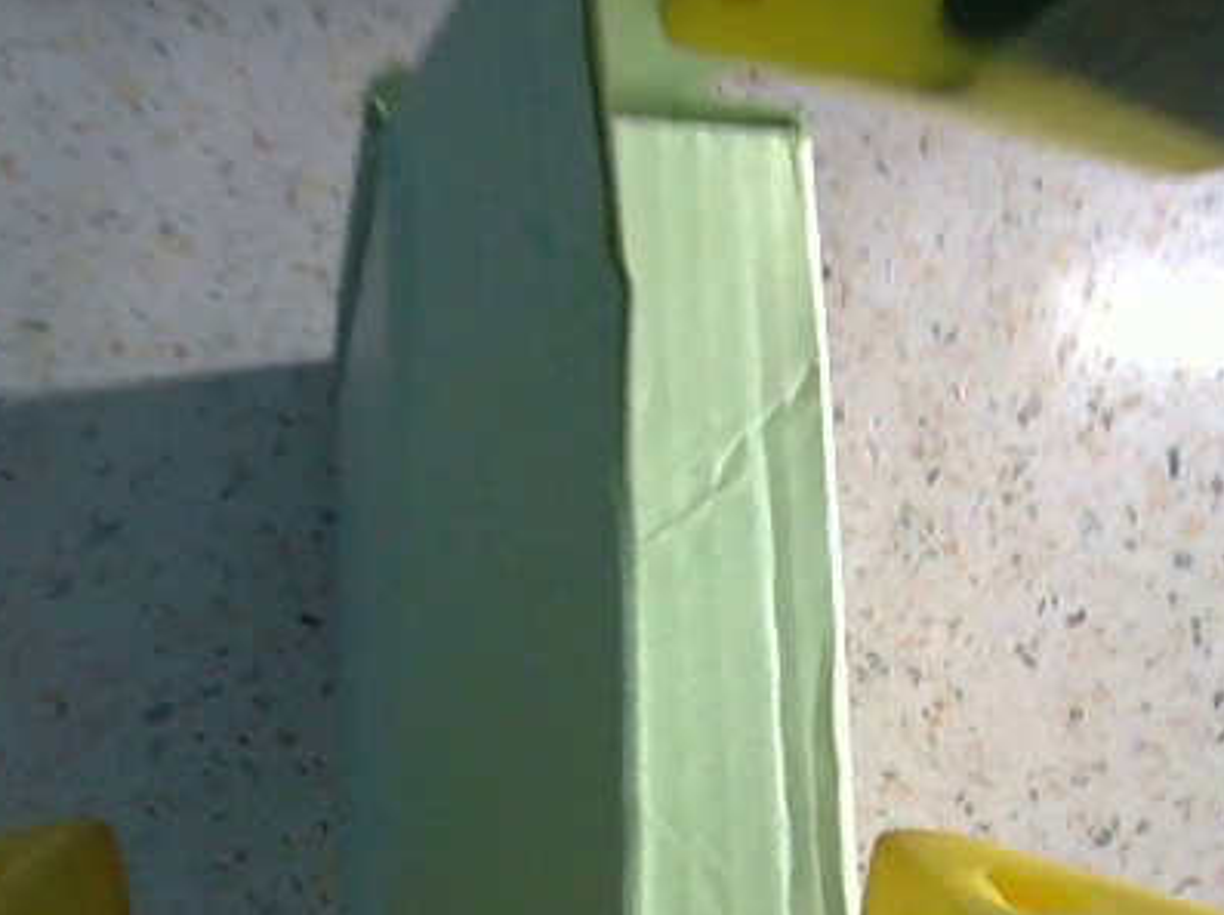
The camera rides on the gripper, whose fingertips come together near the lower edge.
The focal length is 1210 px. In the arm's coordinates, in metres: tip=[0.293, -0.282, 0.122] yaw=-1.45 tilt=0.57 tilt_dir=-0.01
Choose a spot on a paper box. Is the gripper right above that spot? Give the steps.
Paper box: pixel (726, 642)
Where the gripper would land: (439, 717)
Error right in the picture ~ 0.020 m
Error up in the picture ~ 0.019 m
Picture right, in the arm's axes = (cos(yaw), sin(yaw)) = (cos(-1.45), sin(-1.45)) = (0.121, -0.993)
Picture up, in the arm's axes = (-sin(yaw), cos(yaw)) = (0.993, 0.121)
Move = error right * picture right + error up * picture up = 0.020 * (0.121, -0.993) + 0.019 * (0.993, 0.121) = (0.021, -0.018) m
New position = tip + move = (0.293, -0.282) + (0.021, -0.018) = (0.314, -0.300) m
Distance to move = sqrt(0.021**2 + (-0.018)**2) = 0.028 m
Lined up (within 0.02 m)? 0.028 >= 0.02, so no
